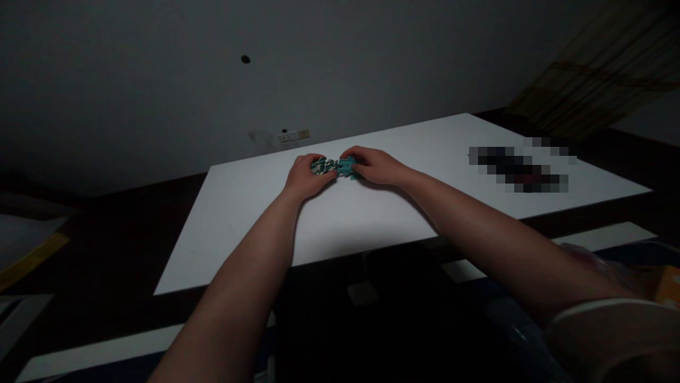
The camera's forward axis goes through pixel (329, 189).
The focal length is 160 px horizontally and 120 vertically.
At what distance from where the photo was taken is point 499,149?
0.357 meters

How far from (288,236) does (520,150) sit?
1.665 ft

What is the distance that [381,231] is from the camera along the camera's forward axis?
30.6 centimetres

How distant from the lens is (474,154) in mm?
391

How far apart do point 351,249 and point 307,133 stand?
47.44 inches

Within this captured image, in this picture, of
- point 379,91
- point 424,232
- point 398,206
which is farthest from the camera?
point 379,91

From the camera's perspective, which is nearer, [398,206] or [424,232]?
[424,232]

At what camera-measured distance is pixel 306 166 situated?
352 millimetres

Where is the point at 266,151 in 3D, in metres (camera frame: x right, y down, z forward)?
(-0.506, -0.406, 1.321)

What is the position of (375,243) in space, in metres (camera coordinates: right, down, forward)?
(0.084, 0.130, 0.298)

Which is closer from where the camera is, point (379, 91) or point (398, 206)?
point (398, 206)

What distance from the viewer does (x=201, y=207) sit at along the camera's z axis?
0.414m

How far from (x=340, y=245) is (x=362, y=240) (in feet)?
0.141

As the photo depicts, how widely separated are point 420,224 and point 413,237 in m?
0.035

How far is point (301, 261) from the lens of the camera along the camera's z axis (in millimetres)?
296

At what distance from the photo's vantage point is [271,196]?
1.283ft

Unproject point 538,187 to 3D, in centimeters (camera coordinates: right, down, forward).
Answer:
(39.7, -0.5, 31.0)

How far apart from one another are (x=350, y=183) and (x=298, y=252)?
0.225 m

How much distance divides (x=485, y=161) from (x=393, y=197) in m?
0.246

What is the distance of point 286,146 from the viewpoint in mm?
1297

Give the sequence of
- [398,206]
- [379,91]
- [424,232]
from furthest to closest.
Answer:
1. [379,91]
2. [398,206]
3. [424,232]

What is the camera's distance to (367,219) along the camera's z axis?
1.073 feet

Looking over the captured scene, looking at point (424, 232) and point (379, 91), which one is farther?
point (379, 91)
